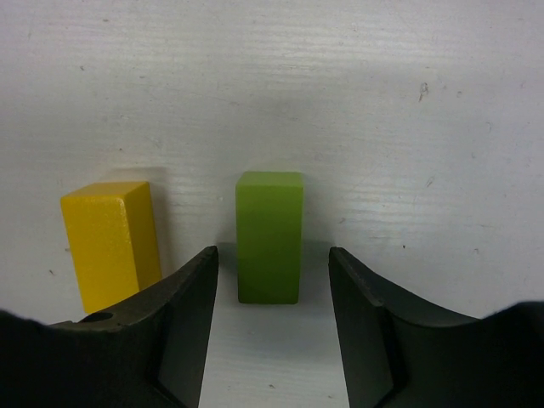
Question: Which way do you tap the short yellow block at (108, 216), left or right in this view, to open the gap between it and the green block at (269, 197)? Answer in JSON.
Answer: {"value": "left"}

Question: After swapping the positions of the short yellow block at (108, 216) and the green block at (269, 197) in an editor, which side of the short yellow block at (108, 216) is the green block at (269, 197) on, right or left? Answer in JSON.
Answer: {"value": "left"}

